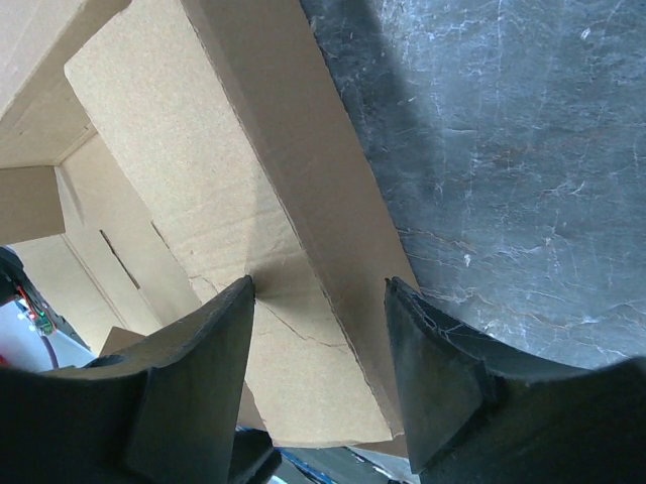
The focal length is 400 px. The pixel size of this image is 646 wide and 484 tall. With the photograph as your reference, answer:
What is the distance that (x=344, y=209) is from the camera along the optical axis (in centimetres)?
14.6

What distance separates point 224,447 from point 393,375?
7.1 cm

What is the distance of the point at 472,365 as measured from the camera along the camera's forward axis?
6.9 centimetres

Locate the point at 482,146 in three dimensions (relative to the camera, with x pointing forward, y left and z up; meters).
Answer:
(0.149, -0.061, 0.037)

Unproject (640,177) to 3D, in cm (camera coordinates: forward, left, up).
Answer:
(12.9, -10.5, 2.2)

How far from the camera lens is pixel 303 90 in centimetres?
13.9

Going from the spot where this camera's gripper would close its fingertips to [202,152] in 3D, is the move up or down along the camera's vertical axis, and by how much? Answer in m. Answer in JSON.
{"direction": "up", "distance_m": 0.045}

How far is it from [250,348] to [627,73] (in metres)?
0.159

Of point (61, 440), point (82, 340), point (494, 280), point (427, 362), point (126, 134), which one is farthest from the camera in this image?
point (82, 340)

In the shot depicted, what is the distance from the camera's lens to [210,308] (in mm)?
110

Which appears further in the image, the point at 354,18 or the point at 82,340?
the point at 82,340

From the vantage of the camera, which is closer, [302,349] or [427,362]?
[427,362]

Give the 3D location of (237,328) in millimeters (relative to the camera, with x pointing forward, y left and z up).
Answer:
(117, 25, -25)

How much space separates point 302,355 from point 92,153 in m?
0.222

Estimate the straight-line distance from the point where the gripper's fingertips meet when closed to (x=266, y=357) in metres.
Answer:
0.036

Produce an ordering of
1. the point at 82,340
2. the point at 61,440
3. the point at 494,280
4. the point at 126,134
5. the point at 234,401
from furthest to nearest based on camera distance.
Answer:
the point at 82,340
the point at 494,280
the point at 126,134
the point at 234,401
the point at 61,440

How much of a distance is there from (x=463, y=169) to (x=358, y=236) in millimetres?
50

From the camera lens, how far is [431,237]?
179mm

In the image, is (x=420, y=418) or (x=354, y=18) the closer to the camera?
(x=420, y=418)

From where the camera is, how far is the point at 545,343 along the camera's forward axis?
0.176 m

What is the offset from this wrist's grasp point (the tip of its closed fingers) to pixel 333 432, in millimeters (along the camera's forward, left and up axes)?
(11, -6, -61)

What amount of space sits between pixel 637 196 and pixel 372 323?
100 millimetres

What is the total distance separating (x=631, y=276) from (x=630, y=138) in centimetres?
5.3

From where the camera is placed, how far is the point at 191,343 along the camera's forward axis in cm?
8.5

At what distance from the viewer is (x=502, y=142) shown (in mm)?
145

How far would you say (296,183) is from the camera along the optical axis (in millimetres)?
126

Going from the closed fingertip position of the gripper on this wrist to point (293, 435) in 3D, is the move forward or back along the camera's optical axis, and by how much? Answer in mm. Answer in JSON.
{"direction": "forward", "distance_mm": 24}
